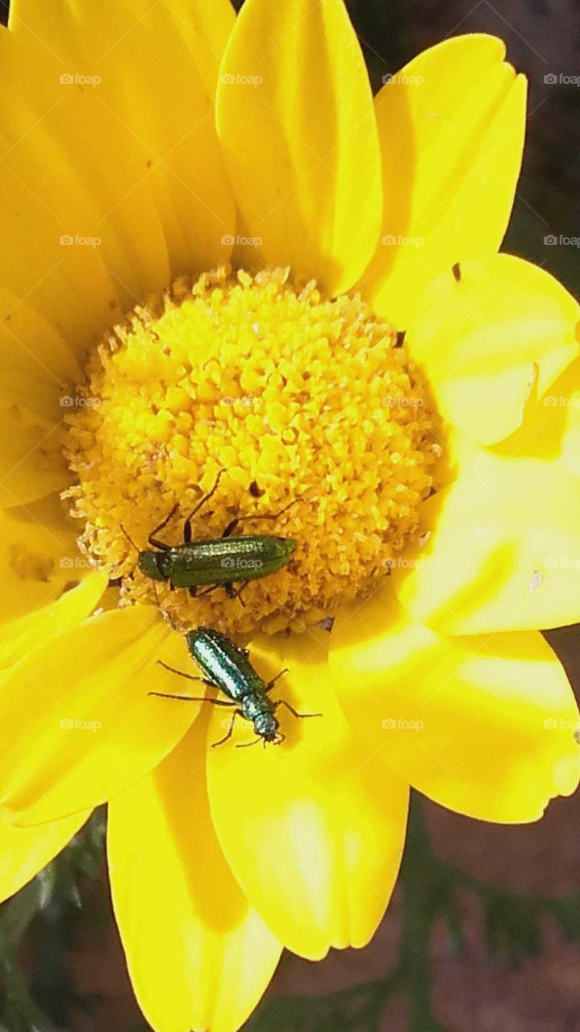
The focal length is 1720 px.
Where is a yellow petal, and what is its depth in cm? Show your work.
Location: (307, 813)
Opposite edges: (277, 638), (332, 946)
Apparent size = √((332 - 277)² + (946 - 638)²) = 313 px
Real size ≈ 1.2 cm
Depth = focal length · real size / apparent size = 1720 · 1.2 / 313 = 6.6 cm
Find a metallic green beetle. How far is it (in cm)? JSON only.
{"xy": [233, 685], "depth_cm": 7.0}
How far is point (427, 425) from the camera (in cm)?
7.4
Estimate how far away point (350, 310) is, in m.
0.08
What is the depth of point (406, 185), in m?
0.07
